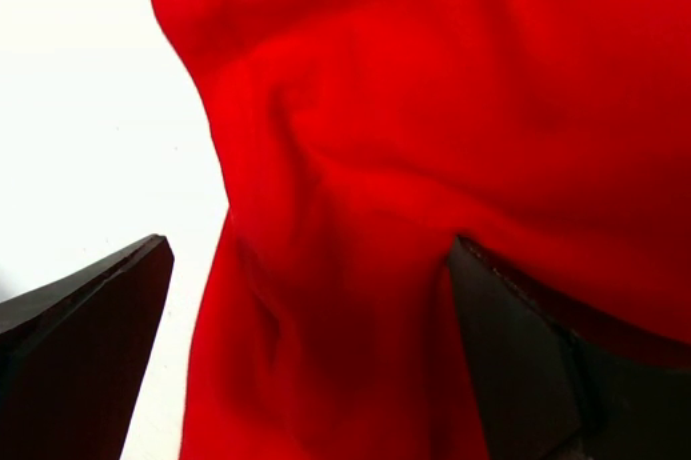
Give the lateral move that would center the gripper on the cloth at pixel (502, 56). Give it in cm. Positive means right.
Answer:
+5.2
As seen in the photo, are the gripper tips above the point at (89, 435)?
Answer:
yes
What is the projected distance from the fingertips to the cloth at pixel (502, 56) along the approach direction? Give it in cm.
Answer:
3.7
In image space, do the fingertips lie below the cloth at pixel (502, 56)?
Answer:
yes
